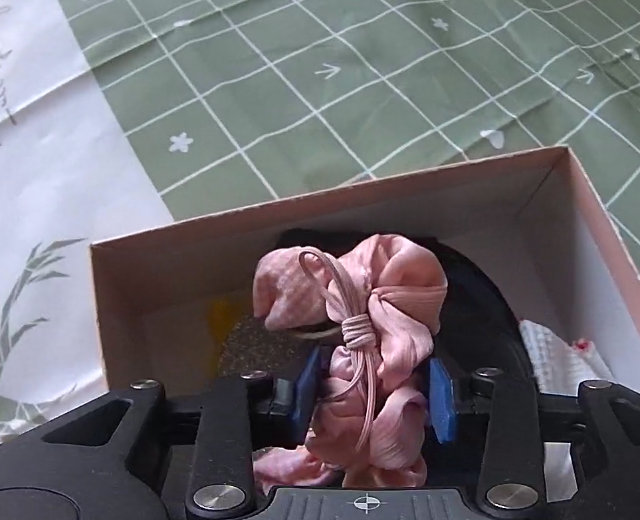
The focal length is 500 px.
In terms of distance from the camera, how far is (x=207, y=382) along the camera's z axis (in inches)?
7.87

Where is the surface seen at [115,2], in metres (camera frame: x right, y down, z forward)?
(-0.158, -0.189, 0.316)

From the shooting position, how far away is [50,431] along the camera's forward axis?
7.5cm

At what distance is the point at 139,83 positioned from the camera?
0.912ft

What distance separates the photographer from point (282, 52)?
293mm

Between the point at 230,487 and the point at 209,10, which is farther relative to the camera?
the point at 209,10

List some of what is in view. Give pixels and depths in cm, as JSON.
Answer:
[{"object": "green checked bedspread", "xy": [430, 26], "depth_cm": 30.9}, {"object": "pink cardboard box", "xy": [610, 235], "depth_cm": 17.5}, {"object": "scrunchie-like hair bow", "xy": [363, 325], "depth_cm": 13.6}]

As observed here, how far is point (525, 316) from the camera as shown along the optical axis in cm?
22.1

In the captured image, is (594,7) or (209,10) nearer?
(209,10)

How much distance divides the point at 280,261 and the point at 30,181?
0.604 feet

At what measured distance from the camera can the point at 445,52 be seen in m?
0.297

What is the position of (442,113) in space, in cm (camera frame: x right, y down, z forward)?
(7.0, -8.5, 27.3)

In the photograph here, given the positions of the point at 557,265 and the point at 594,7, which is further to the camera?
the point at 594,7

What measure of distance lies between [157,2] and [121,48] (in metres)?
0.053

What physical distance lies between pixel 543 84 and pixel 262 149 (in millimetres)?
189

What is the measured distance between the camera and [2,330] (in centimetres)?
20.7

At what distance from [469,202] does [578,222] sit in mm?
49

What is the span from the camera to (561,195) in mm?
199
